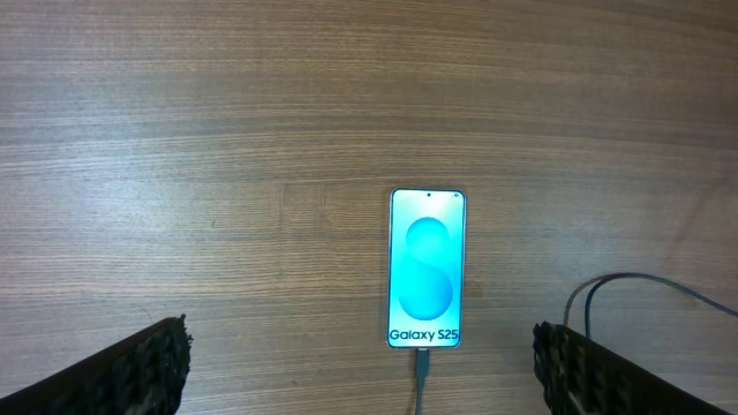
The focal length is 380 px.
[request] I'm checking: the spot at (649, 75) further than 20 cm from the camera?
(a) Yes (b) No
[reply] (a) Yes
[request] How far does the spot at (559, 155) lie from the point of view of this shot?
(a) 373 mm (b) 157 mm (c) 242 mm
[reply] (a) 373 mm
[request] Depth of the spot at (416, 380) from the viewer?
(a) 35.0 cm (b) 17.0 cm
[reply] (a) 35.0 cm
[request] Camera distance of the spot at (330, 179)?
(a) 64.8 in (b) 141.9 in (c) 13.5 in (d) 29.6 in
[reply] (c) 13.5 in
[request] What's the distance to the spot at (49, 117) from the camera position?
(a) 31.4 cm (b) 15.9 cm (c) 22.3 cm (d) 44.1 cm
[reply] (a) 31.4 cm
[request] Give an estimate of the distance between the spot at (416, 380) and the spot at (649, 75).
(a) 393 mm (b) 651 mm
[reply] (a) 393 mm
